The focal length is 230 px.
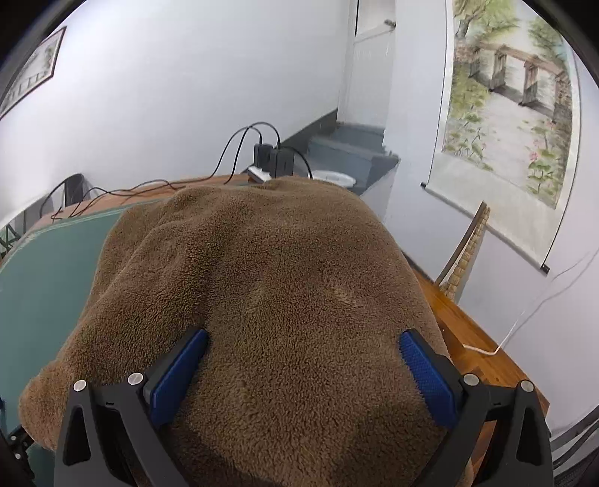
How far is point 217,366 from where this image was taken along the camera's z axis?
85mm

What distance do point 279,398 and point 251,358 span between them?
0.066 feet

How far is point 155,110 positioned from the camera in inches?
50.70

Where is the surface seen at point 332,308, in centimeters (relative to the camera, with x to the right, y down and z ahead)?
(1.4, 2.1, 10.5)

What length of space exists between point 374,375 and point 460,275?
97.3 cm

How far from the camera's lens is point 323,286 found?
0.112m

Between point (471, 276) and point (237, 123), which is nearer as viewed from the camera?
point (471, 276)

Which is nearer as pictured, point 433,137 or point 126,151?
point 433,137

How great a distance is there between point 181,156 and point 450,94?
1940 mm

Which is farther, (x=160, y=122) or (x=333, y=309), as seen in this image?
(x=160, y=122)

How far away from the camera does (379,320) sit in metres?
0.104

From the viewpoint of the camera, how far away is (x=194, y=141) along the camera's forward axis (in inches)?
62.14

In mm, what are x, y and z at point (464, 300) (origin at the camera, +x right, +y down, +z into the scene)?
(769, 176, 900)

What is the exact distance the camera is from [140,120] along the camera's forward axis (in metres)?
1.274

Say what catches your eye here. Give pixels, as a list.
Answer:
- painted scroll (505, 112)

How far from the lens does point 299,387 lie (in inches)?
3.10

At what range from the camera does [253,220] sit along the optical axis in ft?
0.453

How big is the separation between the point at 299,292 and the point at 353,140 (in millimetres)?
1917
